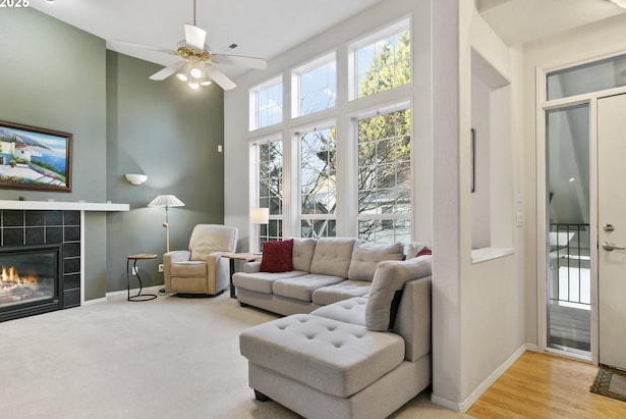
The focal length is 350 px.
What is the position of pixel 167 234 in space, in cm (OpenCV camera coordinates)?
(-242, 42, 572)

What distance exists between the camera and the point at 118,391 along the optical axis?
232 centimetres

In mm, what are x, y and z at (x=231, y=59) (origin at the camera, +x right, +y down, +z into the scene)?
(-809, -1483, 3436)

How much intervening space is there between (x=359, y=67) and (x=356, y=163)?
4.19 ft

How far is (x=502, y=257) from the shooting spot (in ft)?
8.72

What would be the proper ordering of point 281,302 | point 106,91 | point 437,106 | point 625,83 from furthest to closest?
point 106,91 > point 281,302 > point 625,83 > point 437,106

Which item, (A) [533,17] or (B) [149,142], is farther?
(B) [149,142]

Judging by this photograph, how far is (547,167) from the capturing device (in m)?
3.11

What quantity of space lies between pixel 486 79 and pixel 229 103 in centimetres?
493

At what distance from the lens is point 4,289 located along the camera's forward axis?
4.05 metres

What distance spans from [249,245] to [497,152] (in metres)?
4.28

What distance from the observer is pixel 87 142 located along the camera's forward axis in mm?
4766

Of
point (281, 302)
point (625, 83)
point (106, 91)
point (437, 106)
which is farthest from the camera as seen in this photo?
point (106, 91)

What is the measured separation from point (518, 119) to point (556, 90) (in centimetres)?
42

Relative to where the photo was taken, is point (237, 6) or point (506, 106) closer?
point (506, 106)

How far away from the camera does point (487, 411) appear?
210 cm

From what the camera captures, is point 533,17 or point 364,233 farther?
point 364,233

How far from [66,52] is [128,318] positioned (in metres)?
3.57

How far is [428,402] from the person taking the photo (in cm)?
220

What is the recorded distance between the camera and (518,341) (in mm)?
2961

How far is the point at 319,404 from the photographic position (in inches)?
72.4

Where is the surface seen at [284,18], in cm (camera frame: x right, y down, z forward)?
(-37, -249, 454)

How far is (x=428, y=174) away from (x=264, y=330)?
2544 mm
